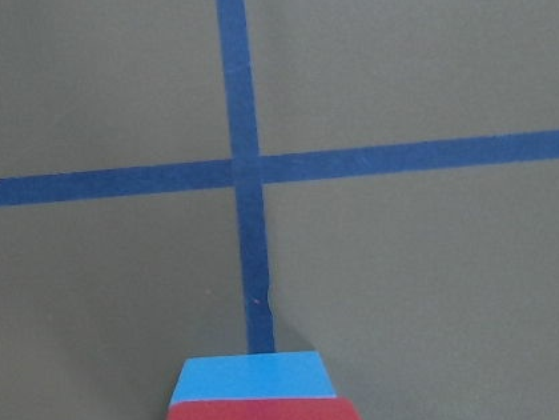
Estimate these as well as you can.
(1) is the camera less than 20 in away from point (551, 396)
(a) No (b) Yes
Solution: (b) Yes
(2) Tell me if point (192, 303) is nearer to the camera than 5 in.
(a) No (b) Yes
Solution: (a) No
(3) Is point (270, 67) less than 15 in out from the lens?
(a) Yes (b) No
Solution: (a) Yes
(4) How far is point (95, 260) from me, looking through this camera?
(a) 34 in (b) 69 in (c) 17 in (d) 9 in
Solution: (d) 9 in
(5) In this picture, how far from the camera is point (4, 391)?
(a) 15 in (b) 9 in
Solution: (b) 9 in
